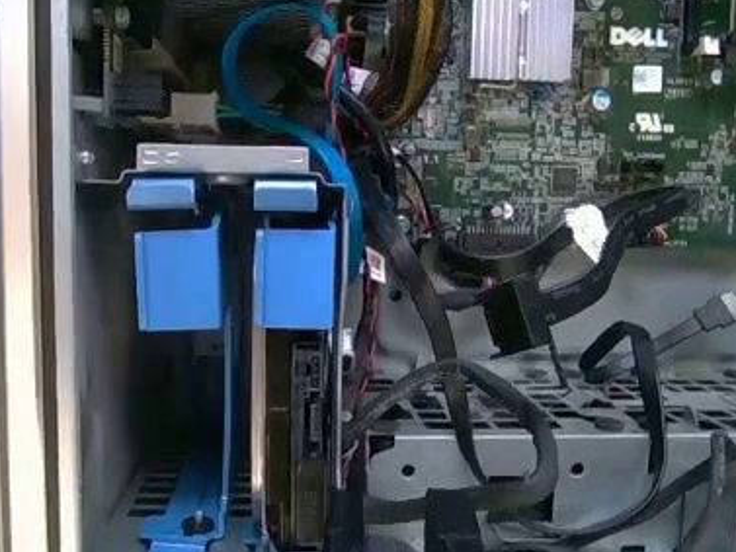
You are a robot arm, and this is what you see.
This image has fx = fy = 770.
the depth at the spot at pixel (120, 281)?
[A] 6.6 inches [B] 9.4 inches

[B] 9.4 inches

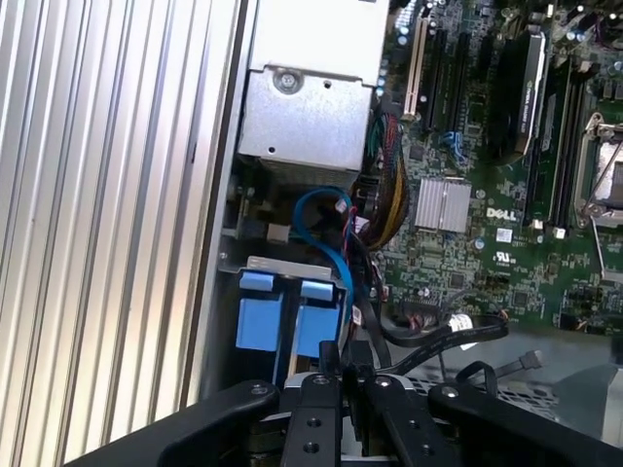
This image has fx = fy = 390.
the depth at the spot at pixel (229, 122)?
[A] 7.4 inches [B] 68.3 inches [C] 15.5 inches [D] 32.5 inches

[A] 7.4 inches

